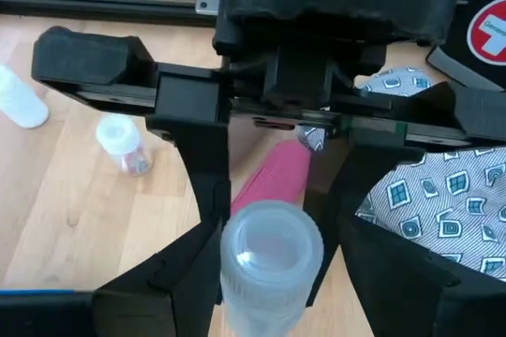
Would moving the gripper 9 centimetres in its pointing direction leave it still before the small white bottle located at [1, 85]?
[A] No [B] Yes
[B]
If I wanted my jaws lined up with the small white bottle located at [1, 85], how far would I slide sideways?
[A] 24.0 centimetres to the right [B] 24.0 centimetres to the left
[B]
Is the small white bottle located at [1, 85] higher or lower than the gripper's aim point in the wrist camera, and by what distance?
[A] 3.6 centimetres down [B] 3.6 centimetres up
[B]
